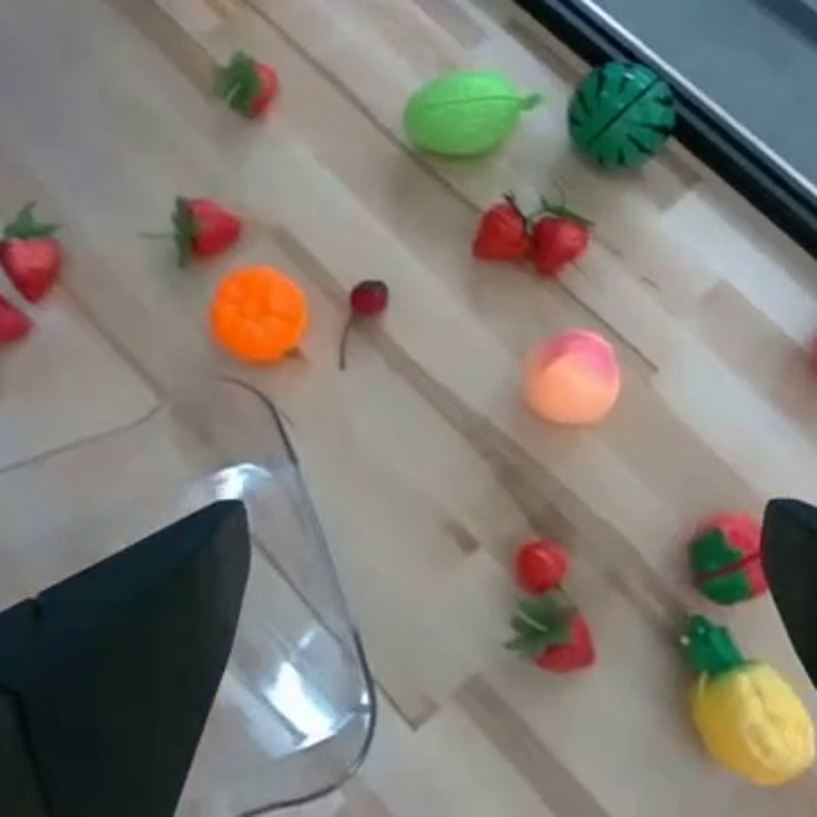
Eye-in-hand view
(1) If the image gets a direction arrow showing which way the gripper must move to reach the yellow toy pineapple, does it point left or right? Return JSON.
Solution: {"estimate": "right"}
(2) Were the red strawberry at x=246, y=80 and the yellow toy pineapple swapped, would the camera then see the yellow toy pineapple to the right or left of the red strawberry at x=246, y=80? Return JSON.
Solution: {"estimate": "left"}
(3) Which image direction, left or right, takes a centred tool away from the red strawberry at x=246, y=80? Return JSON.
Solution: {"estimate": "right"}
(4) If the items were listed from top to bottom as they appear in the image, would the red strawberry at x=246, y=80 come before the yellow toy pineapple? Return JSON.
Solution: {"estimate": "yes"}
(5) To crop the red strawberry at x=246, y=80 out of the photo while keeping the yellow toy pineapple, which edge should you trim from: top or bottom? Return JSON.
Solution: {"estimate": "top"}
